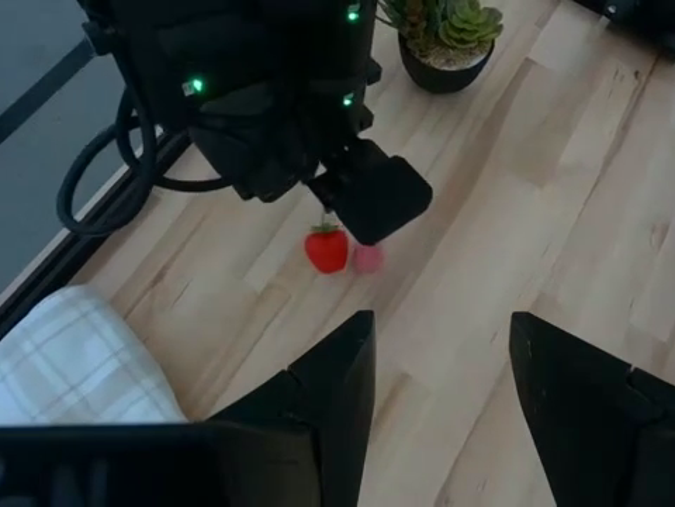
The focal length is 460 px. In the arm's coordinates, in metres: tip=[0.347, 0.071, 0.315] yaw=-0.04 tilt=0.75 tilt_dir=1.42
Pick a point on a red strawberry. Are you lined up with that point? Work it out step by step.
Red strawberry: at (325, 240)
Spot straight below the gripper: (377, 420)
Error right in the picture ≈ -0.053 m
Error up in the picture ≈ 0.152 m
Picture right, in the arm's axes = (cos(yaw), sin(yaw)) = (cos(-0.04), sin(-0.04)) = (0.999, -0.040)
Picture up, in the arm's axes = (-sin(yaw), cos(yaw)) = (0.040, 0.999)
Move = error right × picture right + error up × picture up = -0.053 × (0.999, -0.040) + 0.152 × (0.040, 0.999) = (-0.047, 0.154) m
Goal = tip + move = (0.347, 0.071) + (-0.047, 0.154) = (0.300, 0.225) m
Length of the move = √((-0.047)² + 0.154²) = 0.161 m
Lined up (within 0.02 m)? 0.161 ≥ 0.02, so no
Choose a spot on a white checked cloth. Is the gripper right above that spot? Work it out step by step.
White checked cloth: at (69, 372)
Spot straight below the gripper: (377, 420)
Error right in the picture ≈ -0.237 m
Error up in the picture ≈ 0.029 m
Picture right, in the arm's axes = (cos(yaw), sin(yaw)) = (cos(-0.04), sin(-0.04)) = (0.999, -0.040)
Picture up, in the arm's axes = (-sin(yaw), cos(yaw)) = (0.040, 0.999)
Move = error right × picture right + error up × picture up = -0.237 × (0.999, -0.040) + 0.029 × (0.040, 0.999) = (-0.236, 0.038) m
Goal = tip + move = (0.347, 0.071) + (-0.236, 0.038) = (0.111, 0.109) m
Length of the move = √((-0.236)² + 0.038²) = 0.239 m
Lined up (within 0.02 m)? 0.239 ≥ 0.02, so no
